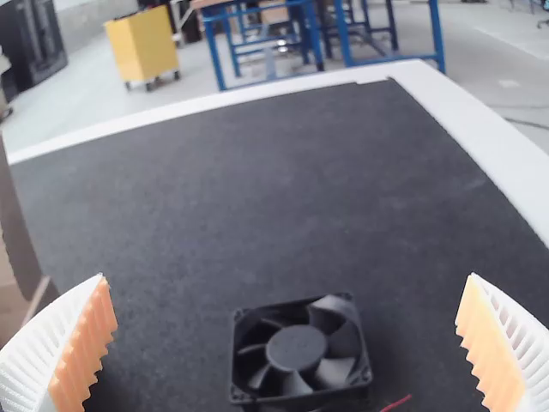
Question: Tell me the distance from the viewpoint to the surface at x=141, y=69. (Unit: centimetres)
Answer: 423.8 cm.

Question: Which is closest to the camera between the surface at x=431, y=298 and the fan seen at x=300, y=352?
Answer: The fan seen at x=300, y=352.

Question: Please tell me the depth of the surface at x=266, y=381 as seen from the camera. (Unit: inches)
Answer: 11.6 in.

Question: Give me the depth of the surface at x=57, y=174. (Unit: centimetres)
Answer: 83.2 cm.

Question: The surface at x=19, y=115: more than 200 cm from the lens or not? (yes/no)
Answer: Yes.

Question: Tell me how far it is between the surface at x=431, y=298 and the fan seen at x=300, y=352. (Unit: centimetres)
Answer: 12.7 cm.

